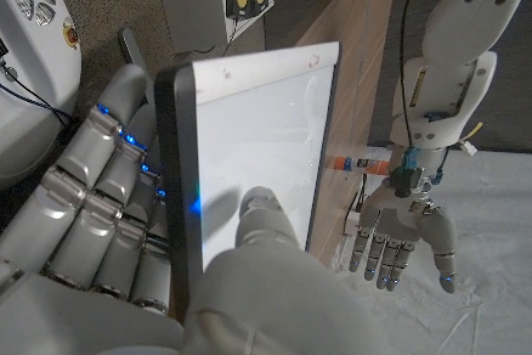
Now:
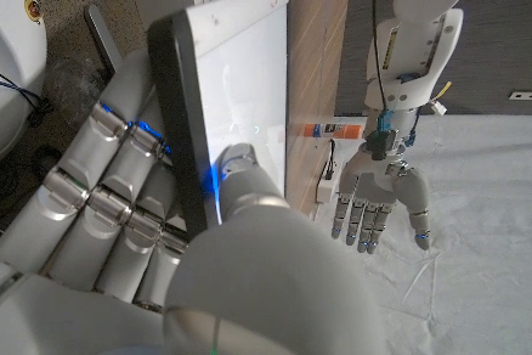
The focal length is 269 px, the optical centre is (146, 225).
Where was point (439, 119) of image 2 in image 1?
[483, 157]
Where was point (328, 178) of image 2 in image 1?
[358, 210]
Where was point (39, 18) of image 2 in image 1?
[76, 44]
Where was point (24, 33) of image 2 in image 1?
[61, 57]
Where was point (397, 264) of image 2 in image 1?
[433, 309]
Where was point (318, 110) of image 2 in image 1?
[351, 141]
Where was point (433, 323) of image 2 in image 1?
out of view
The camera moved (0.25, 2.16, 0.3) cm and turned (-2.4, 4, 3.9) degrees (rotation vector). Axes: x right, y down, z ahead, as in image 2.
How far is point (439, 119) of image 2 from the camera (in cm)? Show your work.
In image 1: (483, 157)
Lens distortion: small, but non-square pixels can throw off triangulation
Depth by eye ≈ 97.2 cm
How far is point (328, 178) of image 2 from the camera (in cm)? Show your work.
In image 1: (358, 210)
Lens distortion: small
Corrected for the turn = (358, 210) rotated by (2.4, -4, -3.9) degrees = (328, 187)
Parallax in y = 187 − 178 = 9 px, too small to triangulate
Depth by eye ≈ 97.6 cm
